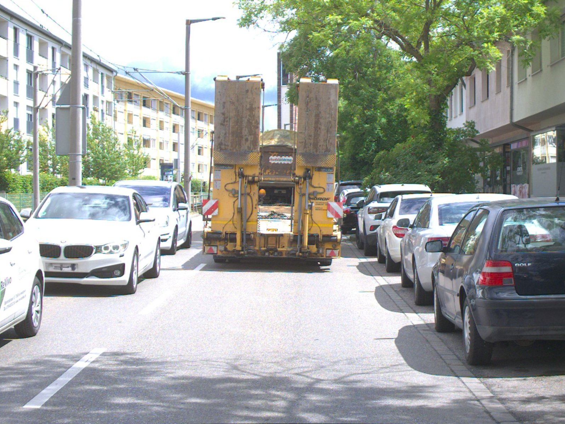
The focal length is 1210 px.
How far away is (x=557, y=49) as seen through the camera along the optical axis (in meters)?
34.8

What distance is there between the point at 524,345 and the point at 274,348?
2.65 meters

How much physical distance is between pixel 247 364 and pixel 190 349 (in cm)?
93

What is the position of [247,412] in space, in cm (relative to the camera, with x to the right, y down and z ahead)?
(-25, 139, 845)

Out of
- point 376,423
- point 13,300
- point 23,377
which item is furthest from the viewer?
point 13,300

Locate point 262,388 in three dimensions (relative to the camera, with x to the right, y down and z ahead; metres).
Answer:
(-0.15, 1.37, 9.46)

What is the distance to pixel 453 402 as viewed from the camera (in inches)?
355

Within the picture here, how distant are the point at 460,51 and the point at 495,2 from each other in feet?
9.12

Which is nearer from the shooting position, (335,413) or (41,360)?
(335,413)

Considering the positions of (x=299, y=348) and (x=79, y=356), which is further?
(x=299, y=348)

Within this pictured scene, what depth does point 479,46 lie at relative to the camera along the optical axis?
3171 cm

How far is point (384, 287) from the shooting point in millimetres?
19303

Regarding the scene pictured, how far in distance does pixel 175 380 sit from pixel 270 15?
22011 mm

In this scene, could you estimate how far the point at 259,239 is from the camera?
21.7 meters

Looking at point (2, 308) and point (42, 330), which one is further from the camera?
point (42, 330)

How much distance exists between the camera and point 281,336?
12791mm

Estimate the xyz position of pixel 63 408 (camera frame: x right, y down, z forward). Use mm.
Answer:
(-1549, 1377, 8545)

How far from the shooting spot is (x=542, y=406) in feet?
29.0

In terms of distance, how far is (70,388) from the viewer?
924 cm

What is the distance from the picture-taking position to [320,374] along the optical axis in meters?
10.3

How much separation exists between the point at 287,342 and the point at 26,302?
2739 millimetres

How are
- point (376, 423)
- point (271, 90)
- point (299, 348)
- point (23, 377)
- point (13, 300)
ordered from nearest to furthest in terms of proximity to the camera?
1. point (376, 423)
2. point (23, 377)
3. point (13, 300)
4. point (299, 348)
5. point (271, 90)

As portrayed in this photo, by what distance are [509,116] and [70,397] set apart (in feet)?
119
